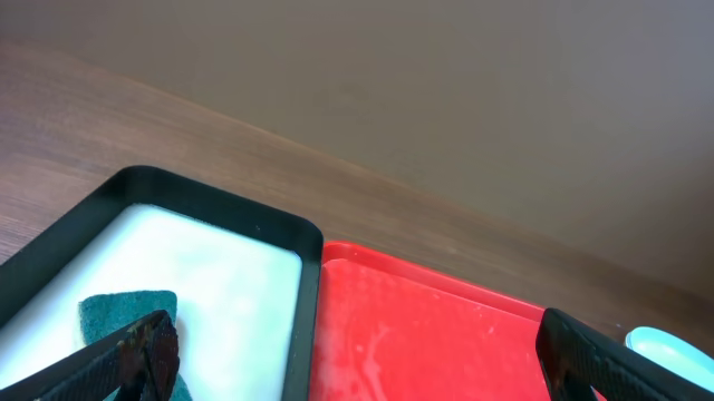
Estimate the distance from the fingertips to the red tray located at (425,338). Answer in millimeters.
283 millimeters
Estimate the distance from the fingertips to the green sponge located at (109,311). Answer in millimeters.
197 millimeters
